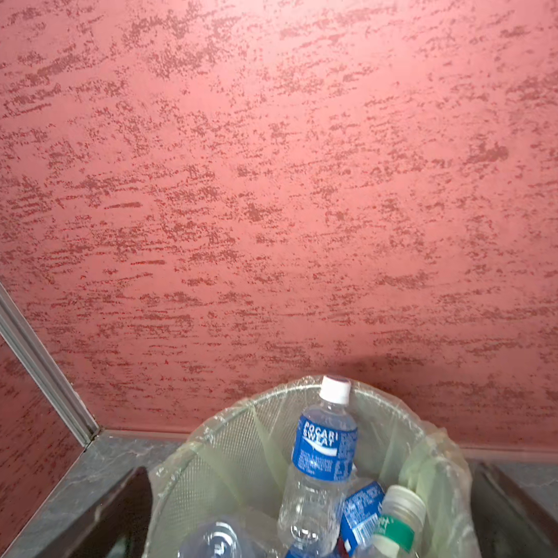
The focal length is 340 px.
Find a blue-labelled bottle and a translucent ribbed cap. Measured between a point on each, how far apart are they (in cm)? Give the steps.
Blue-labelled bottle: at (324, 451), depth ~ 33.3 cm
Translucent ribbed cap: at (334, 391), depth ~ 35.3 cm
Difference across the image ~ 5.0 cm
Depth difference = 35.3 - 33.3 = 2.0 cm
Total distance = sqrt(difference across the image**2 + depth difference**2) = sqrt(5.0**2 + 2.0**2) = 5.4 cm
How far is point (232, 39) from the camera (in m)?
0.36
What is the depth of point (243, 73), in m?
0.38
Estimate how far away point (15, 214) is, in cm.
55.2
